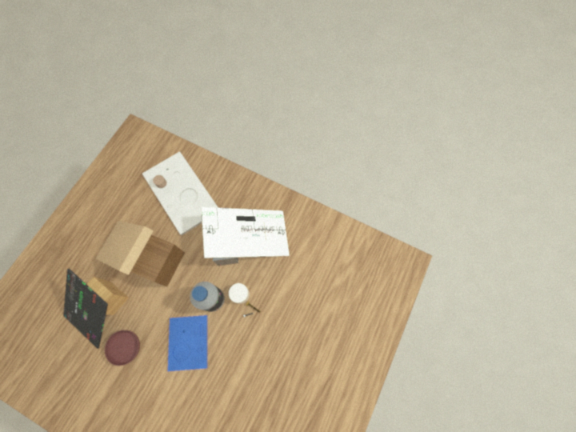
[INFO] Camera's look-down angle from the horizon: 71 deg
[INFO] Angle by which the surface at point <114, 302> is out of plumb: 0 deg
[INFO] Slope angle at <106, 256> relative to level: 41 deg
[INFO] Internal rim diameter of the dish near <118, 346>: 0.073 m
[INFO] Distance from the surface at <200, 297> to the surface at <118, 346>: 0.261 m
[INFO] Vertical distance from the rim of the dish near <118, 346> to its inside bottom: 0.016 m
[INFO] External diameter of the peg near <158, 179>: 0.029 m
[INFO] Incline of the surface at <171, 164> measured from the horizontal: 1 deg
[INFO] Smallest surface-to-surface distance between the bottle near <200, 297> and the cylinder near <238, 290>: 0.016 m
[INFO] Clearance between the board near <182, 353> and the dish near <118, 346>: 0.063 m
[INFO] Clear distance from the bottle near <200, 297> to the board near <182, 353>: 0.009 m
